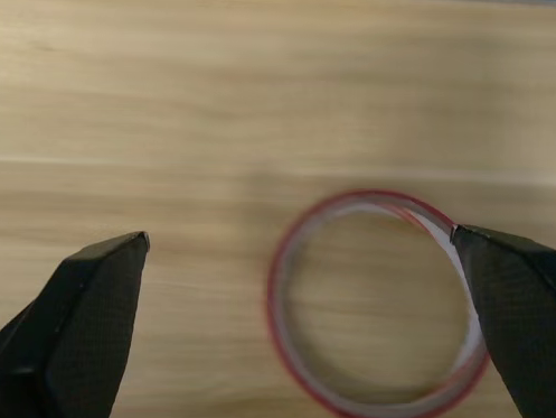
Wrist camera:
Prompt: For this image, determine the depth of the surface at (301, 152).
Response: 189 mm

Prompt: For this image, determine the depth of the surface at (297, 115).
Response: 195 mm

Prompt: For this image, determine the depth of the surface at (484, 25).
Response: 223 mm

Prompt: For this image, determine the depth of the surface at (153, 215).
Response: 173 mm

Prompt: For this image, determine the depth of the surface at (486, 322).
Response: 93 mm

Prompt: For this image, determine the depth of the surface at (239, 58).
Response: 203 mm

